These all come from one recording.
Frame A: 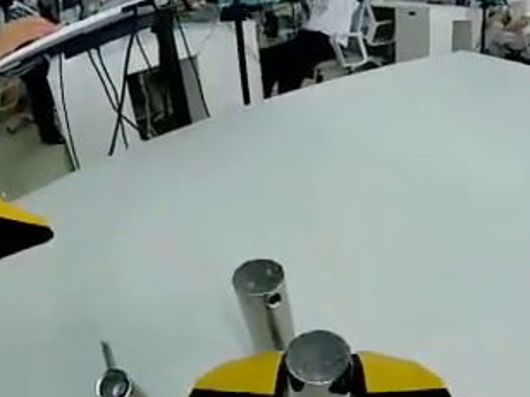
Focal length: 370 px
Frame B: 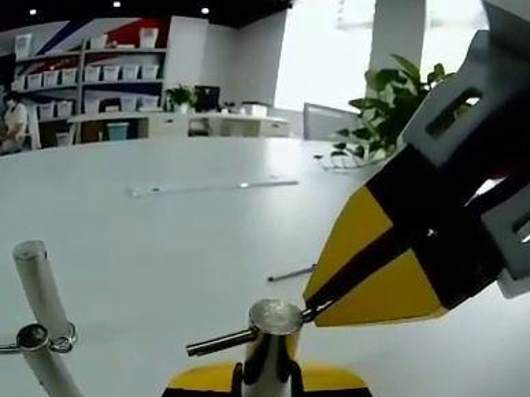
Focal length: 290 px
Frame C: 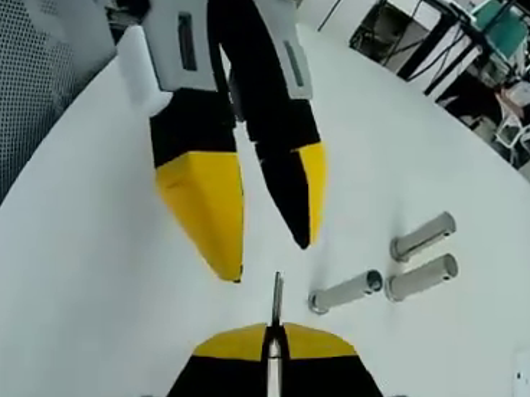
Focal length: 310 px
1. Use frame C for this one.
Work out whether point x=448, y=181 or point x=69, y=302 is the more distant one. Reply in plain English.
Point x=448, y=181 lies farther out.
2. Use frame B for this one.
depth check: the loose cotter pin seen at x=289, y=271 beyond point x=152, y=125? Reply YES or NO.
NO.
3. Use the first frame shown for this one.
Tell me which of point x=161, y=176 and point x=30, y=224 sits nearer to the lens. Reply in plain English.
Point x=30, y=224 is closest.
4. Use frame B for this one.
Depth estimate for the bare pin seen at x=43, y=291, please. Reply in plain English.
The camera is 4.5 inches from the bare pin seen at x=43, y=291.
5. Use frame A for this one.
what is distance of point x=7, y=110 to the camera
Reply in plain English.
Looks like 133.8 inches.
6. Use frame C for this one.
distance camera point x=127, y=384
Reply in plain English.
Close to 5.4 inches.
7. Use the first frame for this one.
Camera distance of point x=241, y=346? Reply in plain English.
I'd estimate 7.1 inches.
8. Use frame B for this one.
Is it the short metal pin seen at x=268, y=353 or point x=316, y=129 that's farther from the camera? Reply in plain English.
Point x=316, y=129, by depth.
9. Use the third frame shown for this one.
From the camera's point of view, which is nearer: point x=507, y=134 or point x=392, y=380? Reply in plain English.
Should be point x=392, y=380.
